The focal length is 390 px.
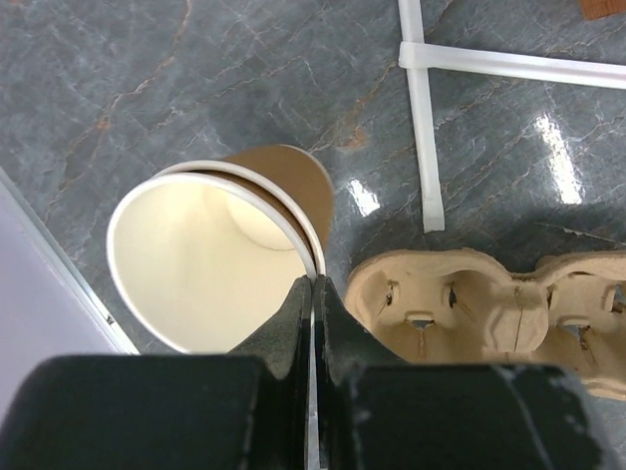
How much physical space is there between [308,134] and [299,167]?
0.248ft

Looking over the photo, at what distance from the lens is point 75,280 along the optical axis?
34.3cm

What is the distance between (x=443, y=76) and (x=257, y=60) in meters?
0.117

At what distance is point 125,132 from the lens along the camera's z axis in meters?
0.282

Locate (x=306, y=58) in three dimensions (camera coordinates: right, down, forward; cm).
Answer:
(-0.4, -11.1, 24.5)

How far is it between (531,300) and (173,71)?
27.2 cm

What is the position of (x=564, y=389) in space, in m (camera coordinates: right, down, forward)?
(0.021, 0.013, 0.032)

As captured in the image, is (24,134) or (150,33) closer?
(150,33)

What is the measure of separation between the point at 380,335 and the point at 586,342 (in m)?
0.141

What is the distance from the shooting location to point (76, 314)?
357 millimetres

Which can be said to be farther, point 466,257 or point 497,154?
point 497,154

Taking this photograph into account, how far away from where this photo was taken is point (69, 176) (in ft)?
0.995

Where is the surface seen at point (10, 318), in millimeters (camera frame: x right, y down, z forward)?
(-268, 74, 347)

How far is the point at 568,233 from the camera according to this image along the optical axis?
0.852 feet

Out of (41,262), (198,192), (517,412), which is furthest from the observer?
(41,262)

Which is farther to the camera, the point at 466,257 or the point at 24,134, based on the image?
the point at 24,134

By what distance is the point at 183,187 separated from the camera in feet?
0.550

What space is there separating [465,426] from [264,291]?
169 mm

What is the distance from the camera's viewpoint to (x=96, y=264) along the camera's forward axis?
331mm

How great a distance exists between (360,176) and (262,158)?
104mm

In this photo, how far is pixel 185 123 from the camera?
27.3cm

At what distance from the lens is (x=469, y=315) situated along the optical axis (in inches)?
10.30

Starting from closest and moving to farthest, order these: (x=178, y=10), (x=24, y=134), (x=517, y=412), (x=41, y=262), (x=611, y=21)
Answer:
(x=517, y=412) → (x=611, y=21) → (x=178, y=10) → (x=24, y=134) → (x=41, y=262)
